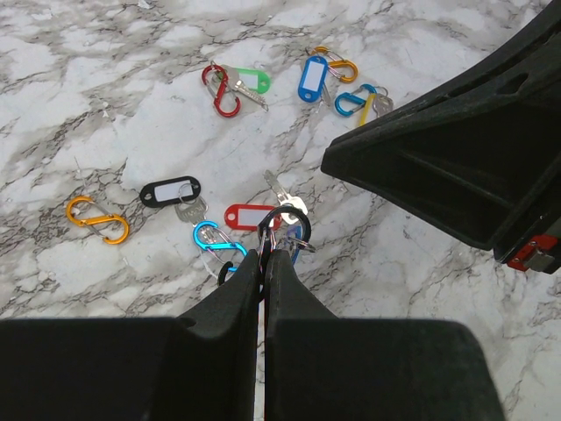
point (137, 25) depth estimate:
31.5 cm
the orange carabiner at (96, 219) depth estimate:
26.5 cm
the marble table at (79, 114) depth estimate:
28.6 cm
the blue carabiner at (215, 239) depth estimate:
28.4 cm
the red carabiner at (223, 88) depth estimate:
31.0 cm
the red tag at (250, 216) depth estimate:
29.3 cm
